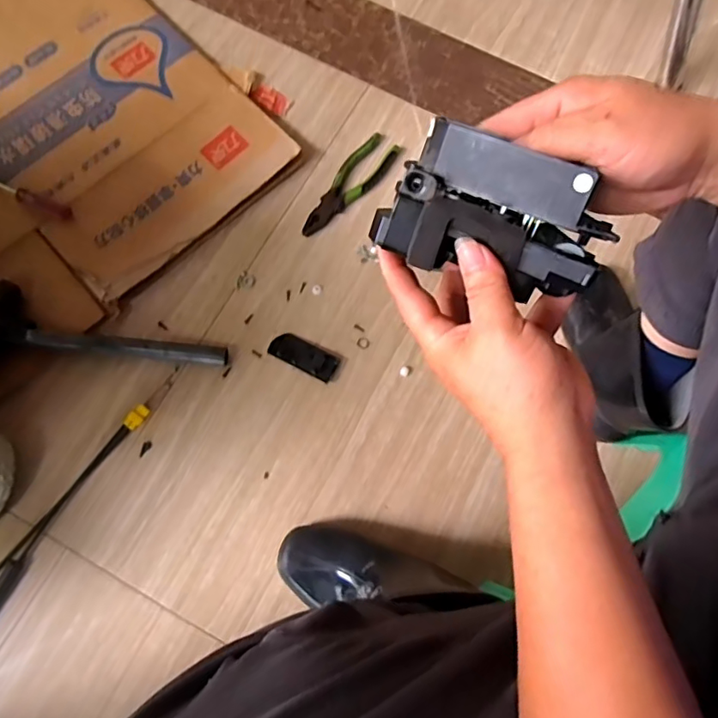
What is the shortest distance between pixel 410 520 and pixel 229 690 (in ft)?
1.463

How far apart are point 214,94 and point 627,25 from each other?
27.51 inches

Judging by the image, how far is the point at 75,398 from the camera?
0.721 m

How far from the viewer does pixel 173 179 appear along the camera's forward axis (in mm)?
793

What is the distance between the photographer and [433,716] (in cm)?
26.3

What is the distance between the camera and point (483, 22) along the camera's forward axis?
2.947ft

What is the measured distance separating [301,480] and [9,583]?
390mm

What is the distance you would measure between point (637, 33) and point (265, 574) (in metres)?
1.029

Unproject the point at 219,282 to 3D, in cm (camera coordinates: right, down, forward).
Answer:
(-20.1, -11.1, 76.6)

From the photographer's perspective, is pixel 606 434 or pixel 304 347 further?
pixel 304 347

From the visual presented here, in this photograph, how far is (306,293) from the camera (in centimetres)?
76.8

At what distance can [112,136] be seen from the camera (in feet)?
2.651

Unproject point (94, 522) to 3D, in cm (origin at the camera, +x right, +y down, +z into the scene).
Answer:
(-34.4, 21.3, 69.2)

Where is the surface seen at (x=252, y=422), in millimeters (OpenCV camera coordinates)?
(-143, 86, 717)

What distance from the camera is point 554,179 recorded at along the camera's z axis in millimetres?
281

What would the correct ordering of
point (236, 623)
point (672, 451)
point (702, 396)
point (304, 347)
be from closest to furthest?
point (702, 396) → point (672, 451) → point (236, 623) → point (304, 347)

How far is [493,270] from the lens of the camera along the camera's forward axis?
287 mm

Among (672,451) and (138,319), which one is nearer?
(672,451)

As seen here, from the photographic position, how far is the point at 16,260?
2.487ft

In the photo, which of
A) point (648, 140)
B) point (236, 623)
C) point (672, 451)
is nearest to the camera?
point (648, 140)

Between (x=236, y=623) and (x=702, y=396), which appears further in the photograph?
(x=236, y=623)

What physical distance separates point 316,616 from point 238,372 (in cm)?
46.6

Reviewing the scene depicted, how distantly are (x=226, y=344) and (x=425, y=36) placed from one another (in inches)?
24.17
